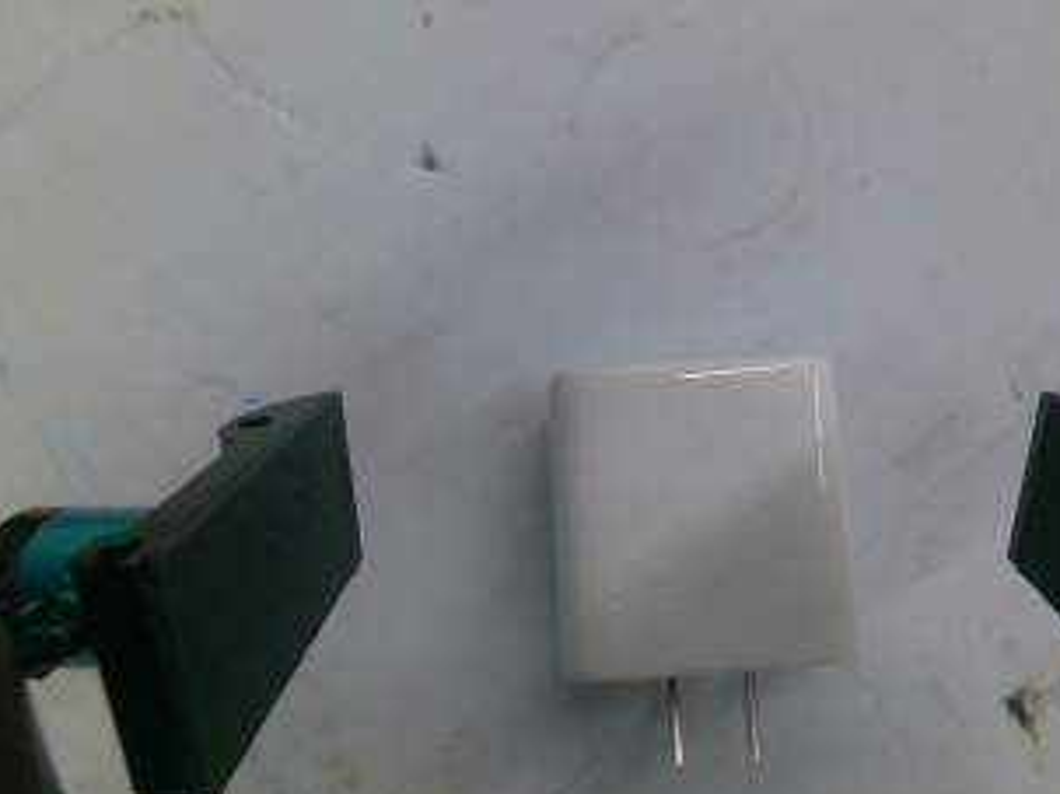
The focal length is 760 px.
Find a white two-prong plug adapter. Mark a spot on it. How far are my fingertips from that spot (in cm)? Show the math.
Where the fingertips would meet: pixel (680, 470), depth ≈ 11.4 cm
White two-prong plug adapter: pixel (697, 515), depth ≈ 11.6 cm
Ahead = object depth - fingertip depth = 11.6 - 11.4 = 0.2 cm
Right of the fingertips ≈ 0.3 cm
Down from the fingertips ≈ 0.7 cm
Total distance = √(ahead² + right² + down²) = √(0.2² + 0.3² + 0.7²) = 0.8 cm
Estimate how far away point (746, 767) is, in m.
0.135
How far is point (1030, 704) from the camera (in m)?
0.137
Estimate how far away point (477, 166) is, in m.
0.155
